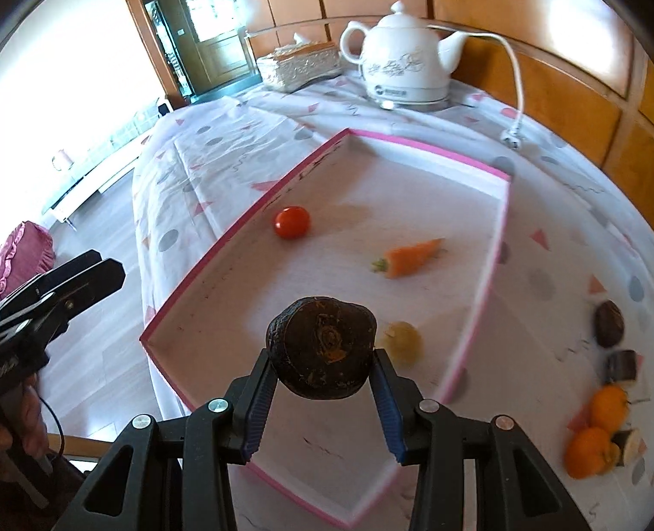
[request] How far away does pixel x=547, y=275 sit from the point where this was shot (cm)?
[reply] 17.4
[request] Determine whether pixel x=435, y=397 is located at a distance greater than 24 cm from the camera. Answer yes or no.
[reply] No.
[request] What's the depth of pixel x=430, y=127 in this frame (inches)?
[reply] 11.5
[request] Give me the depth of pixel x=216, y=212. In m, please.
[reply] 0.272
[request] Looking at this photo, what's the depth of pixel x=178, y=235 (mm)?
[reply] 263
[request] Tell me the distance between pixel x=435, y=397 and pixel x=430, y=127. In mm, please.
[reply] 312
